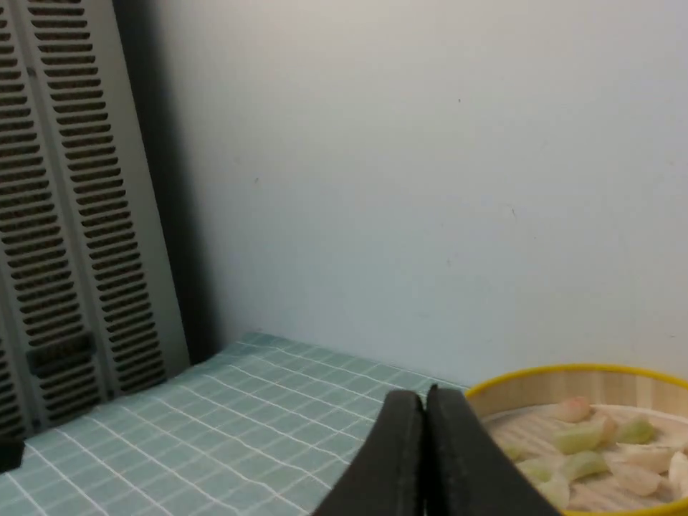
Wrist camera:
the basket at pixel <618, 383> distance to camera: 61 cm.
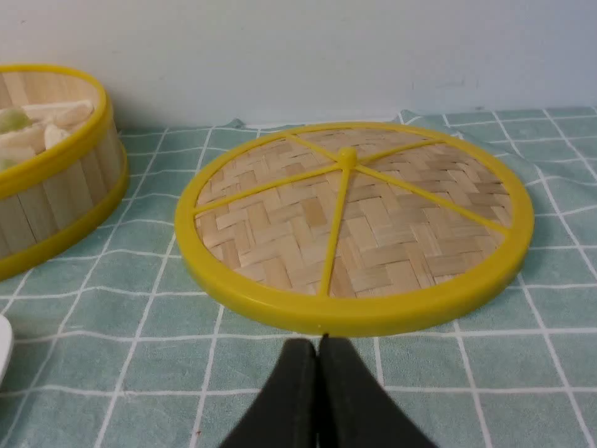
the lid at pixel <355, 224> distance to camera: 36 cm.
